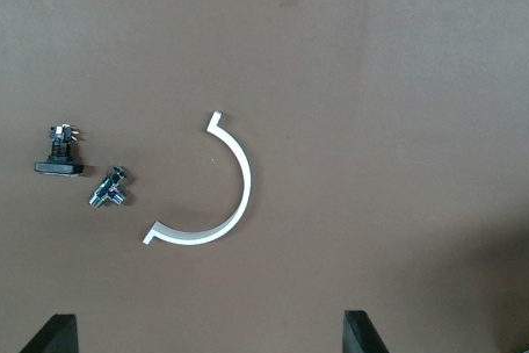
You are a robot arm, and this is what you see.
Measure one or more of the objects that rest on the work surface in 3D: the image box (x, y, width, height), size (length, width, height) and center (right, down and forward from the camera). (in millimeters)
- small metal connector: [35, 124, 49, 52]; [62, 58, 23]; [-261, -33, 561] mm
- small metal connector: [89, 167, 39, 41]; [59, 36, 15]; [-196, 19, 576] mm

